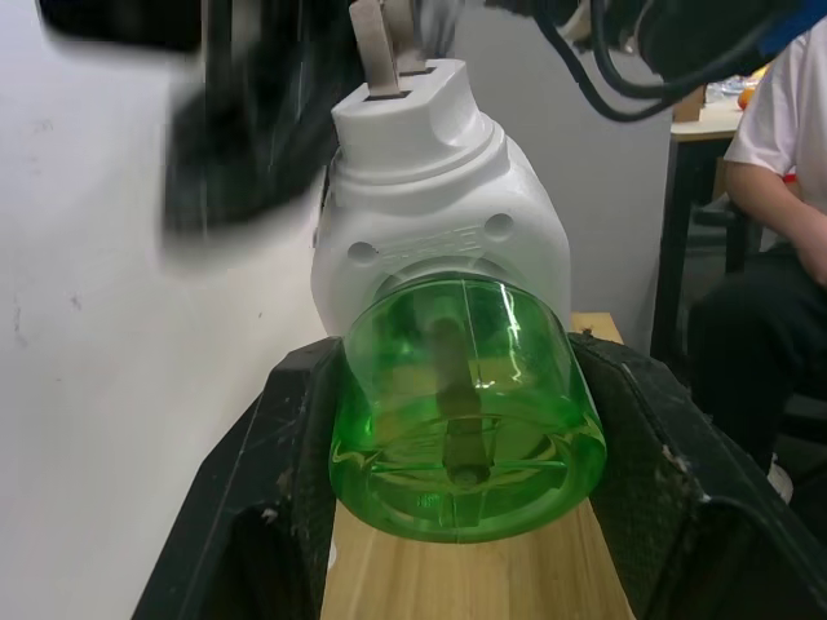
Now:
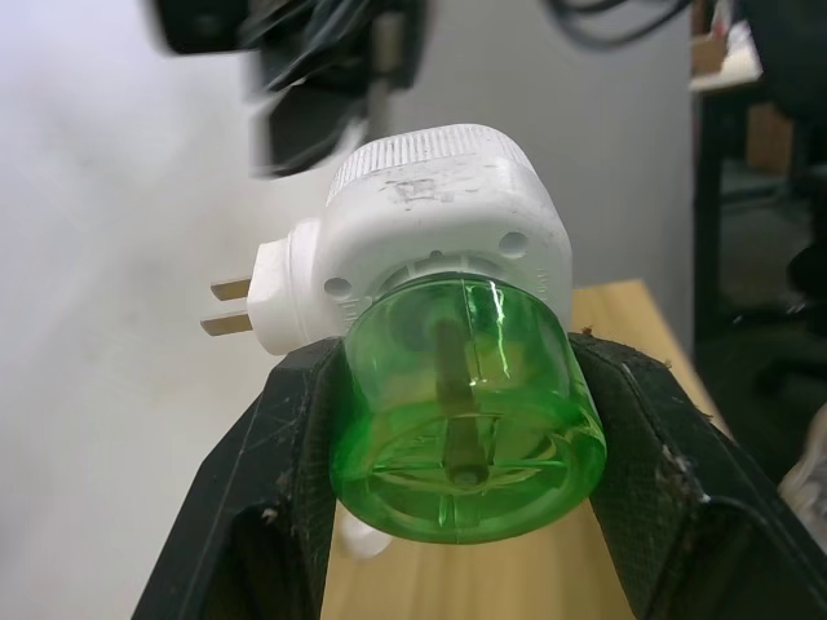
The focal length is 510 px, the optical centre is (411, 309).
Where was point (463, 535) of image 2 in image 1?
on the gripper
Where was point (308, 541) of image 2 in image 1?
on the gripper
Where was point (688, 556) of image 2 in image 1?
on the gripper
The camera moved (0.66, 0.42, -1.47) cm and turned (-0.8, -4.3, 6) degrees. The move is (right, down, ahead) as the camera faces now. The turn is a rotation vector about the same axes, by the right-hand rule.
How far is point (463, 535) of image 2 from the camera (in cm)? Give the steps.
In image 1: it moves with the camera, so can't triangulate
Estimated depth ≈ 8.3 cm
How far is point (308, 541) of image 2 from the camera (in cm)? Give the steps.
In image 1: it moves with the camera, so can't triangulate
Estimated depth ≈ 6.5 cm
